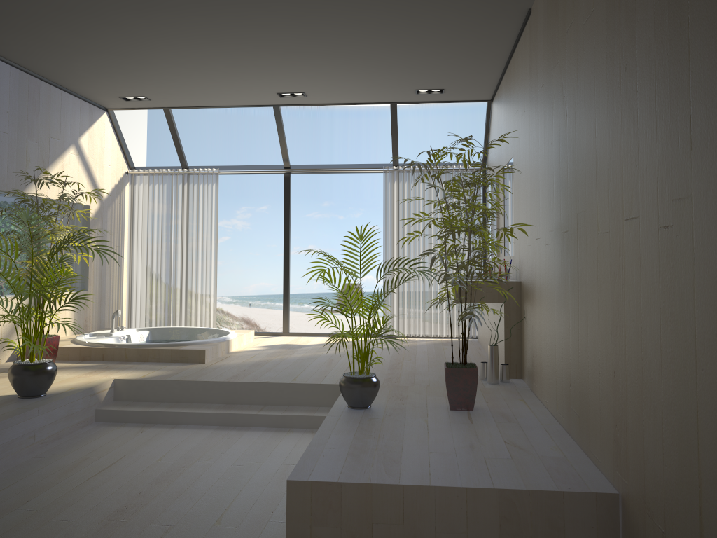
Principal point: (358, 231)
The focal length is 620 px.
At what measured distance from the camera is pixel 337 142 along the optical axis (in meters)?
18.2

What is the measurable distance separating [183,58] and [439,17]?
7.85 feet

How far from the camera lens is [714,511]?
1.68 meters

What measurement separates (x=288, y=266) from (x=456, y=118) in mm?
11249

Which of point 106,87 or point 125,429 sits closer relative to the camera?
point 125,429

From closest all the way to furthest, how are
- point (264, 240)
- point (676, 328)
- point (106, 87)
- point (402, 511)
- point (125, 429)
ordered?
point (676, 328) → point (402, 511) → point (125, 429) → point (106, 87) → point (264, 240)

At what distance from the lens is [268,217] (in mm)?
17902

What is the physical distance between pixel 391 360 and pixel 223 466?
98.9 inches

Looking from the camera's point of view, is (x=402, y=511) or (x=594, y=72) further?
(x=594, y=72)

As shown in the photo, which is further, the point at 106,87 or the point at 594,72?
the point at 106,87

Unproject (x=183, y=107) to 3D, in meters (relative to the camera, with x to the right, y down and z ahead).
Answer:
(-2.07, -1.47, 7.35)

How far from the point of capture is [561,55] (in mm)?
3499

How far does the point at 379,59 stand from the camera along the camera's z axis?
562 cm

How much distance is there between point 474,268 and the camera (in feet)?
24.4

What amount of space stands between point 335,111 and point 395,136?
1116 centimetres

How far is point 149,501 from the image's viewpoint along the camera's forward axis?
306cm

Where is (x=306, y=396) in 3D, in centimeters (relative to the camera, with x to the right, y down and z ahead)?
(-39, 124, 469)

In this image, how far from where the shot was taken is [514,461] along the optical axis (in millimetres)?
2861

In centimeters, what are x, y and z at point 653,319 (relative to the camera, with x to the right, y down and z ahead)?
(101, 30, 212)

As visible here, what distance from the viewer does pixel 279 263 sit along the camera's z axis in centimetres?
1790

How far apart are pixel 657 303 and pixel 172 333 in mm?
6120

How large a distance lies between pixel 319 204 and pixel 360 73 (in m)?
12.2

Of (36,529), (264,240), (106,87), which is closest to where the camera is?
(36,529)
